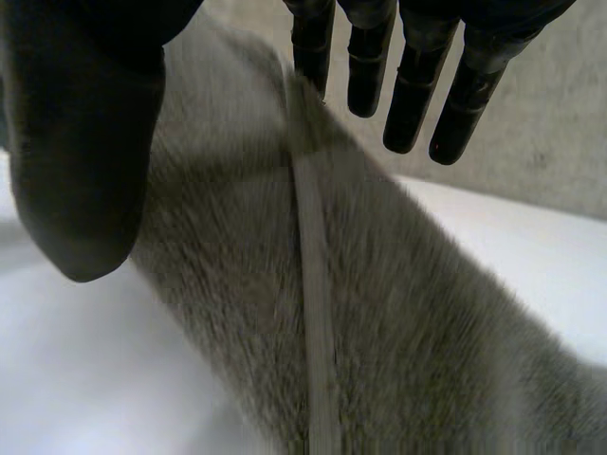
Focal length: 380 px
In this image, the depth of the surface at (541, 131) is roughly 56.6 cm.
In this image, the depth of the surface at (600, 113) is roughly 52.4 cm.
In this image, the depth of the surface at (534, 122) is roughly 56.7 cm.
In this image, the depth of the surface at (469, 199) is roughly 60.0 cm.
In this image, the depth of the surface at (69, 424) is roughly 31.5 cm.
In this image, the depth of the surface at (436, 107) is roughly 63.0 cm.
